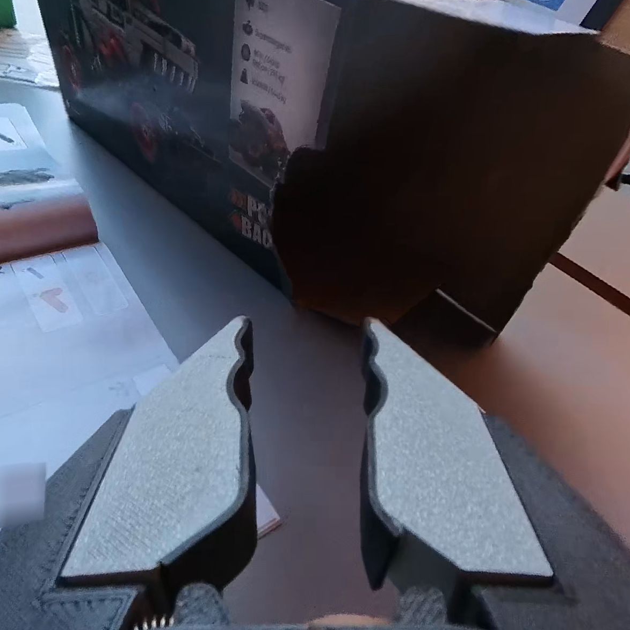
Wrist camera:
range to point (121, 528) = 6.5 cm
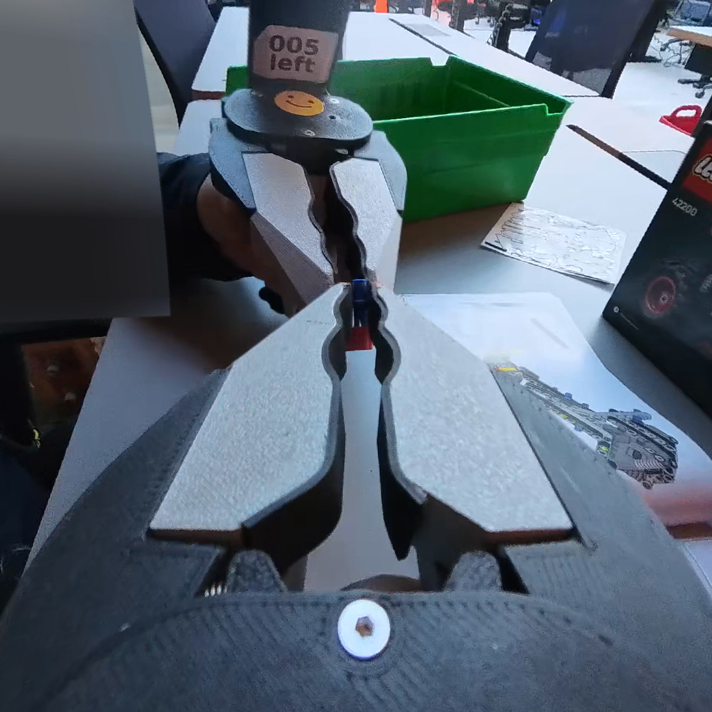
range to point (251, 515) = 6.8 cm
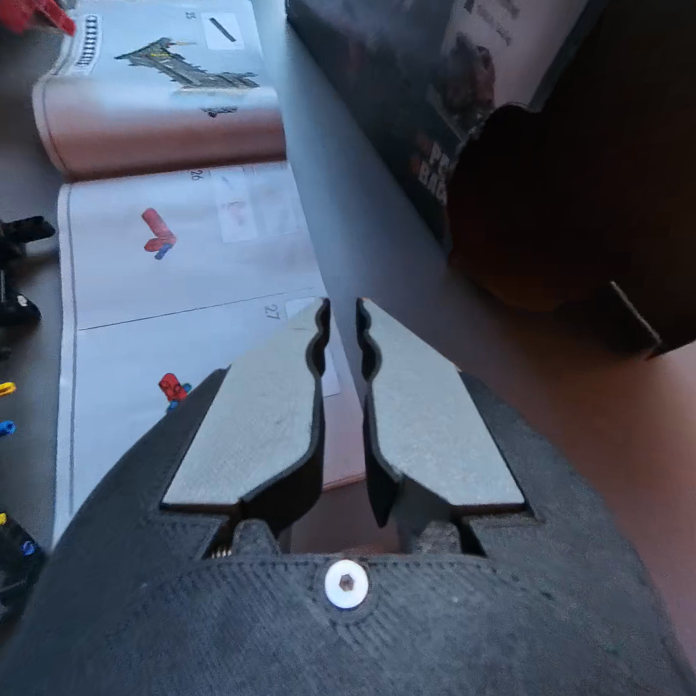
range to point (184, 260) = 18.9 cm
